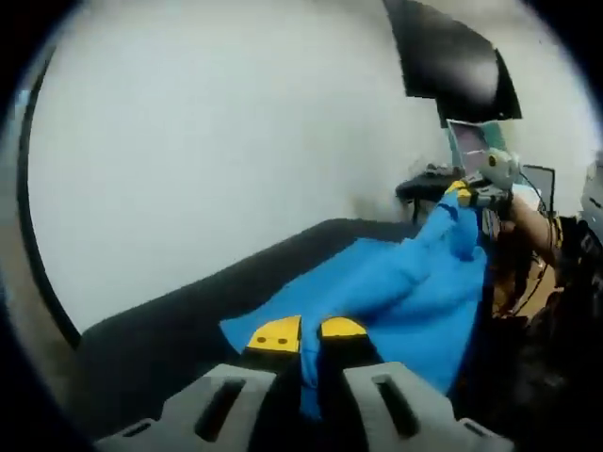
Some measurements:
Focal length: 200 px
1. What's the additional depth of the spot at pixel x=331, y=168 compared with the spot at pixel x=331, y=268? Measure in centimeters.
43.1
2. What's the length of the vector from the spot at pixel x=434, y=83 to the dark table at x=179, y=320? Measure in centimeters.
93.2
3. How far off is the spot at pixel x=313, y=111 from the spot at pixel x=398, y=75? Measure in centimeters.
135.1
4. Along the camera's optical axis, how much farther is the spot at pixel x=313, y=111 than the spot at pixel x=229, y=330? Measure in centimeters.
49.3
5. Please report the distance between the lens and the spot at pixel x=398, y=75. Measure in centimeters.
134.3
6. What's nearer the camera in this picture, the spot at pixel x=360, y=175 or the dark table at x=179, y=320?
dark table at x=179, y=320
